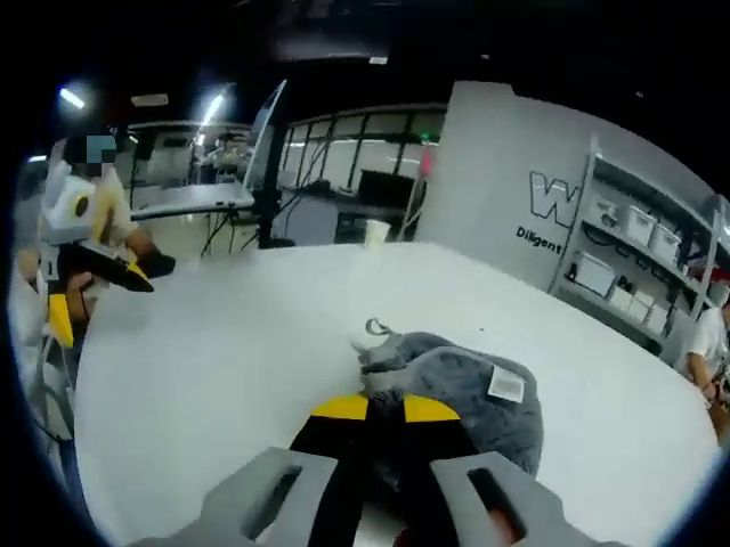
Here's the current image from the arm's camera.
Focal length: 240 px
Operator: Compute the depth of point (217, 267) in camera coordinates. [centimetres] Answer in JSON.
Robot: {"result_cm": 40}
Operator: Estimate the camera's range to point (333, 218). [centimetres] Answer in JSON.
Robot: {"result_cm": 211}
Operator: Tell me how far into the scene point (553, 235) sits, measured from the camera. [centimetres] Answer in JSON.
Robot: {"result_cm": 196}
